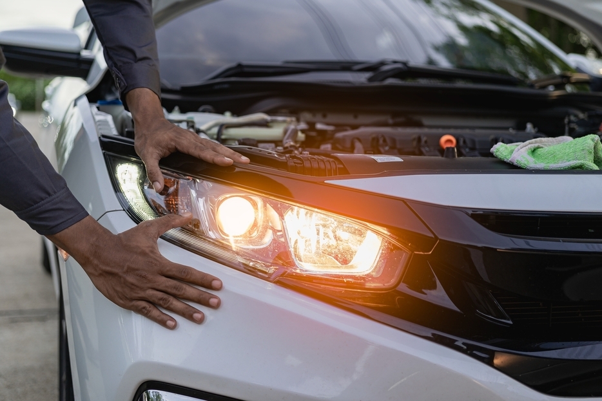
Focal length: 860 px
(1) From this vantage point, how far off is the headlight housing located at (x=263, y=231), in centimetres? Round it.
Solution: 132 cm.
